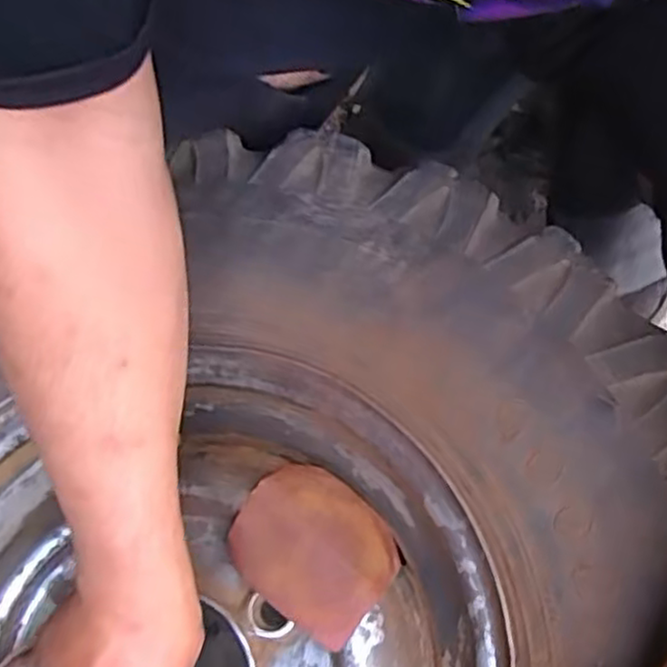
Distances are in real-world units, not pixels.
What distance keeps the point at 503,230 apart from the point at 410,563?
0.234 meters

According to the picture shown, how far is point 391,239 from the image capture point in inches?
18.48

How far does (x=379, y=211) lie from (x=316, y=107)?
0.111 m

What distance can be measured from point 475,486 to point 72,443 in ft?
0.714

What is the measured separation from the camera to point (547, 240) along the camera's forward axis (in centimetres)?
45.5

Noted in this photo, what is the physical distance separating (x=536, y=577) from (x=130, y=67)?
0.315m

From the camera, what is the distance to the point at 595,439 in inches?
15.33

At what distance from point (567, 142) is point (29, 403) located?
44.5cm

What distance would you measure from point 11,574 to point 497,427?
0.335 m

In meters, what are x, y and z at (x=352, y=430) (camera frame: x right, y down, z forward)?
(0.015, 0.067, 0.473)

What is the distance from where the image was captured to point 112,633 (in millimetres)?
381

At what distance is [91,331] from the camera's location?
0.331 meters

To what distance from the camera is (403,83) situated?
0.578m

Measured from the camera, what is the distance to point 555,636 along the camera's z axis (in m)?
0.367

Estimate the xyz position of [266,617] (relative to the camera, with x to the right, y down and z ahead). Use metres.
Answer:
(-0.041, 0.185, 0.453)

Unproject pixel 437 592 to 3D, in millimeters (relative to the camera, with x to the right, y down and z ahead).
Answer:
(70, 172, 452)

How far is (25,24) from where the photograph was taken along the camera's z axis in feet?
0.874

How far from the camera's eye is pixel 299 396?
0.490 m
